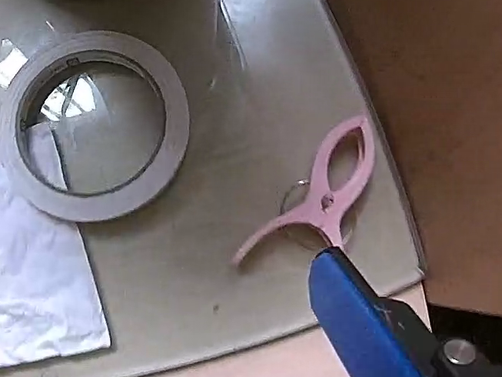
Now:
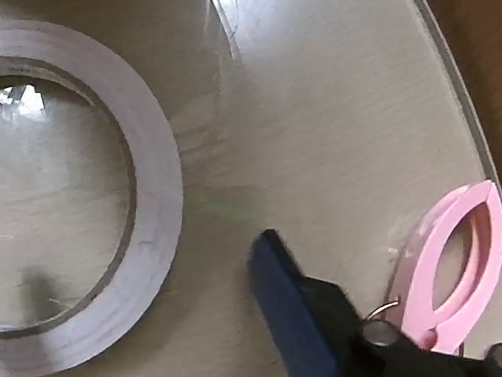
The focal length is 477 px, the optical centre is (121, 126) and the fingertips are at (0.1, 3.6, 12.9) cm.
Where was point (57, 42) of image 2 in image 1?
[124, 42]
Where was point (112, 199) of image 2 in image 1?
[152, 126]
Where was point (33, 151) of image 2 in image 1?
[107, 100]
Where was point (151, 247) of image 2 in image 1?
[172, 150]
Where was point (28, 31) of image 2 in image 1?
[108, 36]
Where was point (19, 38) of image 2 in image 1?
[103, 40]
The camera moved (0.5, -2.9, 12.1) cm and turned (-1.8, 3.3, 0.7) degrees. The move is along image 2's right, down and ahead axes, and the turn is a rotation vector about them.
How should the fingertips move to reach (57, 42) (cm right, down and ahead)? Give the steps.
Match in image 1: (124, 42)
Lens distortion: too large to triangulate
Depth by eye ≈ 13.5 cm
Right of the camera = (x − centre x) × depth ÷ focal length = (57 − 121) × 13.5 ÷ 477 = -1.8 cm
Down from the camera = (y − centre y) × depth ÷ focal length = (42 − 126) × 13.5 ÷ 477 = -2.4 cm
Offset = (right, down, depth) − fingertips = (-1.8, -2.4, 13.5) − (0.1, 3.6, 12.9) = (-1.9, -6.0, 0.6) cm
If I closed now, would that point be between the fingertips? no
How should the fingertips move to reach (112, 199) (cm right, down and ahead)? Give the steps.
Match in image 1: (152, 126)
Lens distortion: small
Corrected for the turn = (152, 126) rotated by (1.8, -3.3, -0.7) degrees = (124, 111)
Parallax in y = 111 − 199 = -88 px
Pixels from centre = 111 − 126 = -15 px
Depth = (focal length × move down − pixels from centre × move ahead) ÷ parallax = (477 × (-2.9) − (-15) × 12.1) ÷ (-88) = (-1383.3 − (-181.5)) ÷ (-88) = -1201.8 ÷ (-88) = 13.7 cm
Right of the camera = (x − centre x) × depth ÷ focal length = (112 − 121) × 13.7 ÷ 477 = -0.3 cm
Down from the camera = (y − centre y) × depth ÷ focal length = (199 − 126) × 13.7 ÷ 477 = 2.1 cm
Offset = (right, down, depth) − fingertips = (-0.3, 2.1, 13.7) − (0.1, 3.6, 12.9) = (-0.4, -1.5, 0.8) cm
If I closed now, would that point be between the fingertips? maybe
